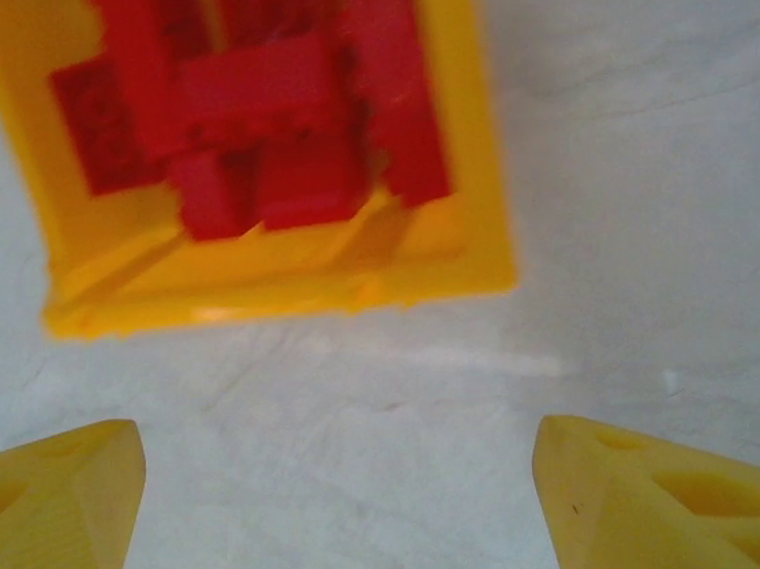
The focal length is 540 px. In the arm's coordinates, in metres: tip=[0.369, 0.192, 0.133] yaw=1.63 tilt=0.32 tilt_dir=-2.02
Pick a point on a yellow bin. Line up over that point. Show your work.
Yellow bin: at (478, 187)
Going straight down, the gripper lands at: (422, 245)
Offset right in the picture ≈ 0.020 m
Offset up in the picture ≈ 0.038 m
Picture right, in the arm's axes = (cos(yaw), sin(yaw)) = (cos(1.63), sin(1.63)) = (-0.059, 0.998)
Picture up, in the arm's axes = (-sin(yaw), cos(yaw)) = (-0.998, -0.059)
Move = offset right × picture right + offset up × picture up = 0.020 × (-0.059, 0.998) + 0.038 × (-0.998, -0.059) = (-0.039, 0.018) m
Target = tip + move = (0.369, 0.192) + (-0.039, 0.018) = (0.330, 0.210) m
Distance to move = √((-0.039)² + 0.018²) = 0.043 m
Lined up before the move (within 0.02 m)? 0.043 ≥ 0.02, so no
